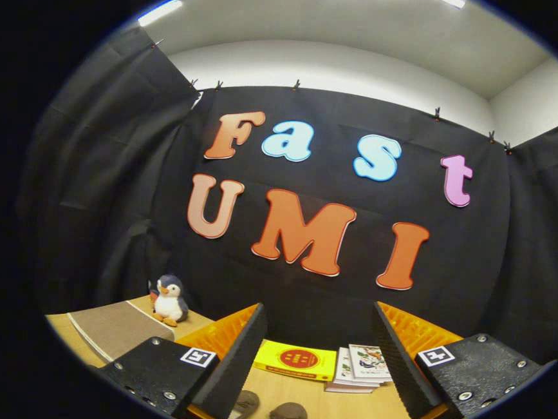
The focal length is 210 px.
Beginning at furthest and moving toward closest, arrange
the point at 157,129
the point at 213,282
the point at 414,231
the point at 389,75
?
the point at 389,75, the point at 157,129, the point at 213,282, the point at 414,231

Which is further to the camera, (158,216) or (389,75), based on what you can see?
(389,75)

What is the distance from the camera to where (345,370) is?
17.01 inches

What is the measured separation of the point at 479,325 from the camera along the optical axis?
482mm

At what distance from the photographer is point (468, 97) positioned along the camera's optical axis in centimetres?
110.2

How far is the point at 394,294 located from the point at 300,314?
0.385 meters

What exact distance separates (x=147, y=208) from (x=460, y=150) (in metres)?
1.683

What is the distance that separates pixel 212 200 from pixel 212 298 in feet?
1.709

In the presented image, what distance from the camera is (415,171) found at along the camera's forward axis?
759 millimetres

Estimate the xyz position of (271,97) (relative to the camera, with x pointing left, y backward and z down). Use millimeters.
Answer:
(81, -1082, -747)

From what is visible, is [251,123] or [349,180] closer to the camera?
[349,180]

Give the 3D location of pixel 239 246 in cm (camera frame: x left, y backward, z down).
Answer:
(17.5, -88.5, 17.8)

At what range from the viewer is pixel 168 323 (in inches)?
23.66

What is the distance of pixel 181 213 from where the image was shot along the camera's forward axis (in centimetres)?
103.7

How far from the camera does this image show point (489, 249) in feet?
1.874

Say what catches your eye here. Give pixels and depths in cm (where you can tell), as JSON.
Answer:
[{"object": "yellow book", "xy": [296, 361], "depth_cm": 49.9}, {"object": "storage box", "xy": [112, 327]}, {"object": "penguin plush", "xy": [168, 300], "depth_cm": 64.4}, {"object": "wooden table", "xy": [355, 410]}]

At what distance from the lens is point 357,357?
19.01 inches

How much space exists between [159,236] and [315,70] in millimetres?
1792
